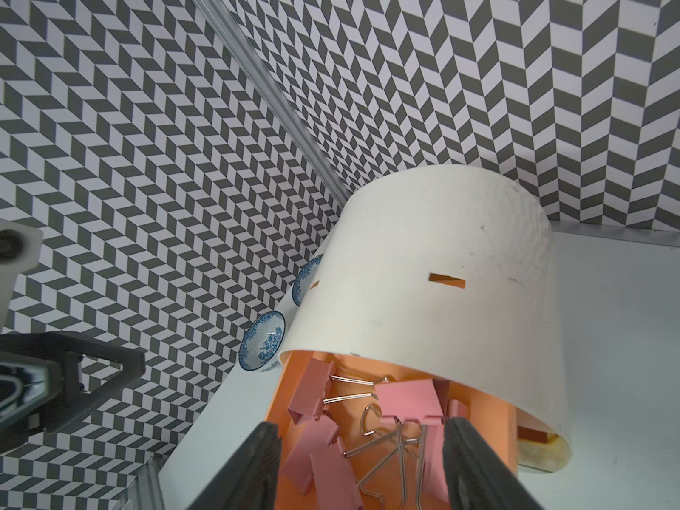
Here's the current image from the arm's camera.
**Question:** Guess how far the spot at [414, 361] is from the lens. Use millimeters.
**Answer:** 149

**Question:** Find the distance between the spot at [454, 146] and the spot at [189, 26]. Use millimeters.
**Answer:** 499

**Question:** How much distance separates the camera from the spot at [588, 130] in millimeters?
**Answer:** 315

